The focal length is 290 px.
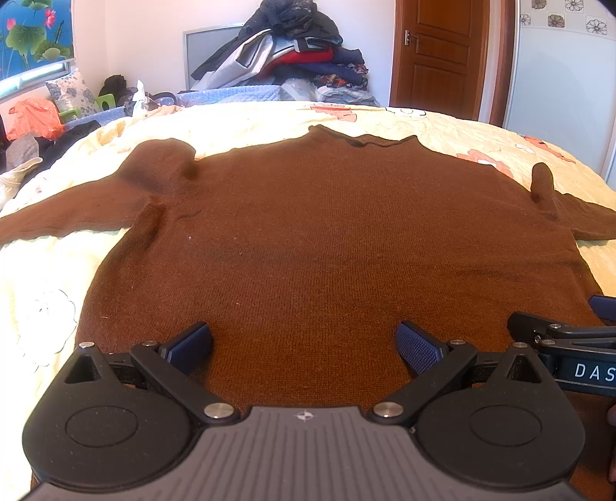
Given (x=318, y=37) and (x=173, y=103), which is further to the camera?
(x=318, y=37)

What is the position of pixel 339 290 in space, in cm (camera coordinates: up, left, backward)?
(-2.3, -2.5, -19.7)

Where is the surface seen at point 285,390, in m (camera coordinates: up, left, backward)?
(-0.072, 0.010, -0.142)

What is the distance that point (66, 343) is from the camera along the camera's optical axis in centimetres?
14.6

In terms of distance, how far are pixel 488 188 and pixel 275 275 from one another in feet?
1.00

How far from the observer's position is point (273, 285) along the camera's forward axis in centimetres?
19.9

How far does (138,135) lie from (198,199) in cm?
35.4

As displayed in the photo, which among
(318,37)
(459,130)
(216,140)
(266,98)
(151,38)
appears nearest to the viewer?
(216,140)

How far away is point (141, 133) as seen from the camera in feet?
1.63

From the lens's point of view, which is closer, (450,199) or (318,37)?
(450,199)

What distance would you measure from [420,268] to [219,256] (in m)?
0.16

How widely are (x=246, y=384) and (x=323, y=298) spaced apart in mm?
77

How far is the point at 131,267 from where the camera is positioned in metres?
0.21

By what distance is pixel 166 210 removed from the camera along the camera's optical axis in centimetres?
27.5

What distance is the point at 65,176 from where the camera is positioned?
361mm

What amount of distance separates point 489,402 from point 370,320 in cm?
12.2

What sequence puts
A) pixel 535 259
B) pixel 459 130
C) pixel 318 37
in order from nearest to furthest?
pixel 535 259 < pixel 459 130 < pixel 318 37

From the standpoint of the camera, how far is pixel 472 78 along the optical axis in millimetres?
1905

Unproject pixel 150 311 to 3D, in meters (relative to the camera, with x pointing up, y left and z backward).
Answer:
(-0.039, 0.107, -0.178)

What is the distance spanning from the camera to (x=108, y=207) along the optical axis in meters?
0.28

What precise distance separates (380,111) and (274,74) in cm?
140.9

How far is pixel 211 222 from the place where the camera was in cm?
25.5
